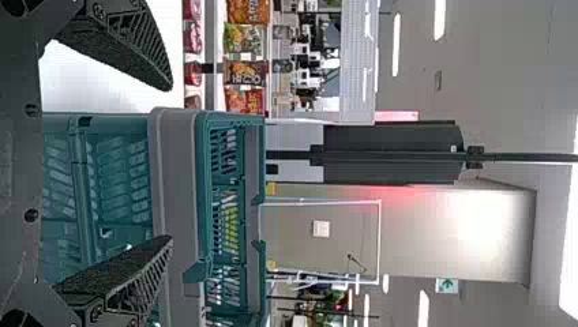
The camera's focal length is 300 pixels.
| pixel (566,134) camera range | 1.896 meters. |
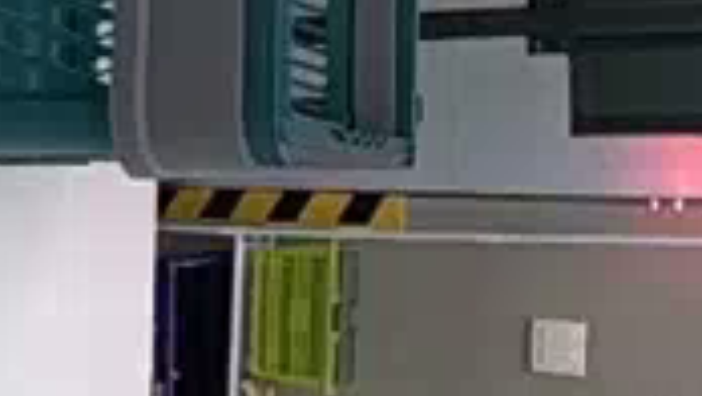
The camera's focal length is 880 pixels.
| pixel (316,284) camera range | 1.966 meters. |
